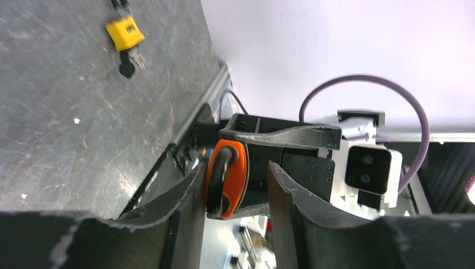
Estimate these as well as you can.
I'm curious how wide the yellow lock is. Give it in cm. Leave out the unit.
4.3
